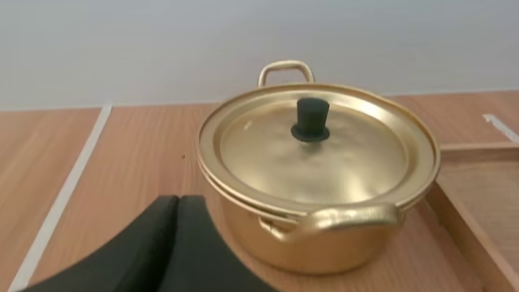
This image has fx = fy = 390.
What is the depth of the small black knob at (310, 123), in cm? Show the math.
Real span ≈ 3.1 cm
Opposite edges: (310, 97), (310, 141)
Span in the image = 141 − 97 = 44 px
Distance from the camera = focal length × real span ÷ span in the image = 390 × 3.1 ÷ 44 = 27.5 cm
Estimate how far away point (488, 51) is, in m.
0.47
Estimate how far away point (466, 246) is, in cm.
27.2
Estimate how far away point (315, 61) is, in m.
0.47
